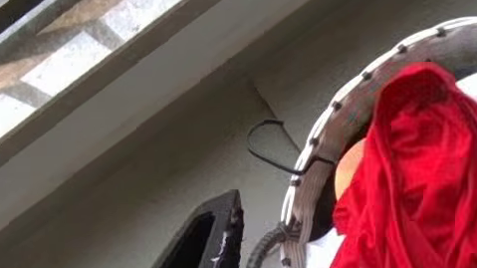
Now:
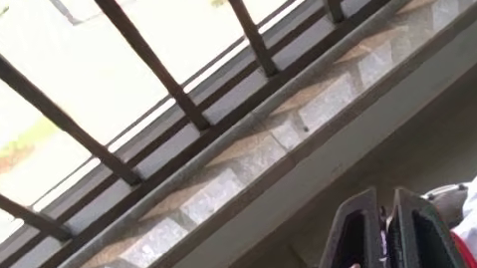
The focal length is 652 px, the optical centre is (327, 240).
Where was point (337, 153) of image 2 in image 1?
out of view
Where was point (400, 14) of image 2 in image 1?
out of view
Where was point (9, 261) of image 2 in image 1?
out of view
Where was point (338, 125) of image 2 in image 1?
out of view
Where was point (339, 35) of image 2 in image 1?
out of view
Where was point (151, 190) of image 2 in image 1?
out of view
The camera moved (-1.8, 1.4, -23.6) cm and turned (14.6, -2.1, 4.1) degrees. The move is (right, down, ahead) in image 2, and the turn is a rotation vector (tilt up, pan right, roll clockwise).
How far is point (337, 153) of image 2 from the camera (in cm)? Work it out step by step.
Match in image 1: out of view, so can't triangulate
Depth by eye ≈ 112.6 cm
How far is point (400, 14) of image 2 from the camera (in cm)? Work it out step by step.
Match in image 1: out of view, so can't triangulate
Depth by eye ≈ 105.0 cm
